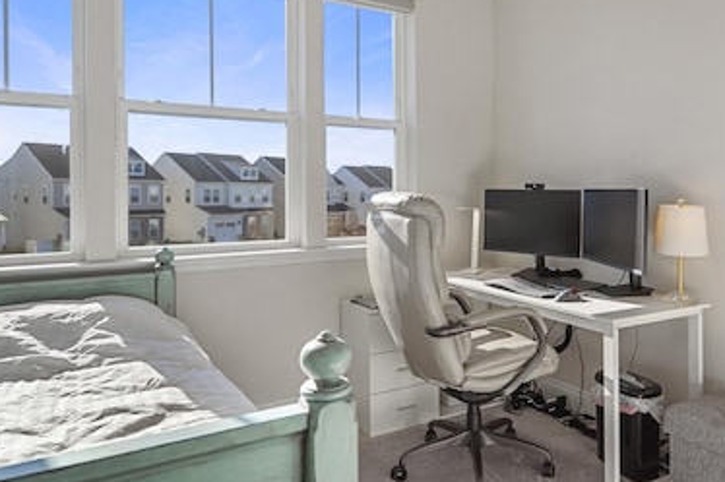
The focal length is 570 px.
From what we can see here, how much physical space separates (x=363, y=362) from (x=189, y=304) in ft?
2.93

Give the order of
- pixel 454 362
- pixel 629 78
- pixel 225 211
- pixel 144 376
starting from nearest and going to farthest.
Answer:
1. pixel 144 376
2. pixel 454 362
3. pixel 629 78
4. pixel 225 211

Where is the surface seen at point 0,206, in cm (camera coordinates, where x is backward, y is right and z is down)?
(-273, -152, -17)

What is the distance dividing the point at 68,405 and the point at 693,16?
107 inches

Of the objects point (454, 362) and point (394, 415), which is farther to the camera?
point (394, 415)

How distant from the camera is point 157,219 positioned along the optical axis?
2998 mm

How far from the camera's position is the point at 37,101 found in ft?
8.87

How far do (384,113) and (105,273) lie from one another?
171 cm

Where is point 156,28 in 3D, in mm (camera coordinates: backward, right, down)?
(-2924, -1001, -1069)

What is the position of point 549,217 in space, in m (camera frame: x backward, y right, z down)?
(-2.90, 1.00, -0.12)

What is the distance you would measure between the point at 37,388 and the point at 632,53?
2.73 m

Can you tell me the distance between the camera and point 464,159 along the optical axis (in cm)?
358

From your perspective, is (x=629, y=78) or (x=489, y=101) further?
(x=489, y=101)

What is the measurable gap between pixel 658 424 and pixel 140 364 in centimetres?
199

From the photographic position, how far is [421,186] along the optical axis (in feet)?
11.4

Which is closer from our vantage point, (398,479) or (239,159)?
(398,479)

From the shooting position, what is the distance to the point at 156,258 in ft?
9.33

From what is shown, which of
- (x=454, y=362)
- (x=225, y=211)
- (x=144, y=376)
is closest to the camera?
(x=144, y=376)

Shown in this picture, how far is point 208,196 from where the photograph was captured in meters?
3.10

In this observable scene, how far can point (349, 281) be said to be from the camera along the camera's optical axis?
330cm

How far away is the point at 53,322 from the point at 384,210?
1.23m

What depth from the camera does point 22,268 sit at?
2.69 m

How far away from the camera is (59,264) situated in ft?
9.12
